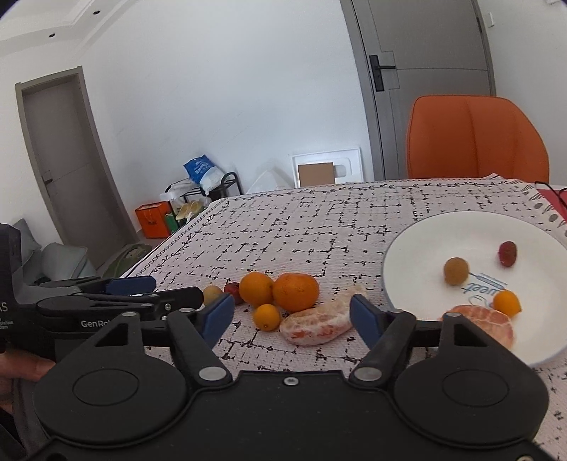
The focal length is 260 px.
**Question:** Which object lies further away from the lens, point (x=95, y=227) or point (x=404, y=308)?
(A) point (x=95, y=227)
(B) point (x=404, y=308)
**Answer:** (A) point (x=95, y=227)

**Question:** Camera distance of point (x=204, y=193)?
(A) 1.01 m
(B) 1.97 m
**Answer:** (B) 1.97 m

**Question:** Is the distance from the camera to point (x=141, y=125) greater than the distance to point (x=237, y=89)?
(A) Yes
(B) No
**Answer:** (A) Yes

